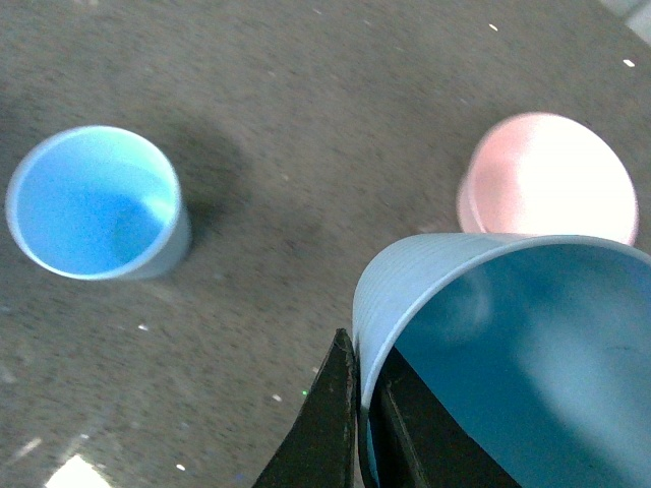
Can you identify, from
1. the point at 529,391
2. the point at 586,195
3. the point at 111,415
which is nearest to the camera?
the point at 529,391

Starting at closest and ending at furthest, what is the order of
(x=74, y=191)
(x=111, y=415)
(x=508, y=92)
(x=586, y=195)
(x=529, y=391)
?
(x=529, y=391) < (x=74, y=191) < (x=111, y=415) < (x=586, y=195) < (x=508, y=92)

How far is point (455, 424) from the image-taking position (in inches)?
2.66

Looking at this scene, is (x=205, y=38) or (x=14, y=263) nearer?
(x=14, y=263)

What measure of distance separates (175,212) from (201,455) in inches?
6.06

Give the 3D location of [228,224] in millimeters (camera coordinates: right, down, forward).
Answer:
(-68, -17, 282)

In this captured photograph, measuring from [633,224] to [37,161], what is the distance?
358 mm

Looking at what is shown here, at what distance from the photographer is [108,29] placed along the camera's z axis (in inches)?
11.78

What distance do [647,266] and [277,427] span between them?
0.23 meters

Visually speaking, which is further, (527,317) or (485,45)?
(485,45)

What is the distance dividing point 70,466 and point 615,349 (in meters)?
0.28

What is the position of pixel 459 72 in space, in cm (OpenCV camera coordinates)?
(11.2, -14.7, 33.6)

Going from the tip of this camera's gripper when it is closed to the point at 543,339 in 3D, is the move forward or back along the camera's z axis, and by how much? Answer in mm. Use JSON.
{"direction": "forward", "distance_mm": 36}

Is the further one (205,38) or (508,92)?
(508,92)

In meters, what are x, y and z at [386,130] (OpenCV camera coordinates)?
(0.047, -0.092, 0.315)

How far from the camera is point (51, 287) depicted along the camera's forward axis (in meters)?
0.26

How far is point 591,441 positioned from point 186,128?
0.29 metres

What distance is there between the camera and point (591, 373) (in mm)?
120

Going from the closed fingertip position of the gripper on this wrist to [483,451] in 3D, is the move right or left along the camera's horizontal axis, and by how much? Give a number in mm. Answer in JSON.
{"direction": "right", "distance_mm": 17}

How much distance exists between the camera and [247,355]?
266 mm

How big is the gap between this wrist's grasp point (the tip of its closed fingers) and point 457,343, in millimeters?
75

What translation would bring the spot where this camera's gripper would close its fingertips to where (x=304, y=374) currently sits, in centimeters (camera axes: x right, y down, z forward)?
(-2.2, 6.1, 16.8)

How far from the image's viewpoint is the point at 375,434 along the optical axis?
0.08 m

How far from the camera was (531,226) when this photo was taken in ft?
1.03

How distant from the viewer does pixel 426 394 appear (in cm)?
7.4

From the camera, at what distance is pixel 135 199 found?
26.8cm

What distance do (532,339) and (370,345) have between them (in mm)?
86
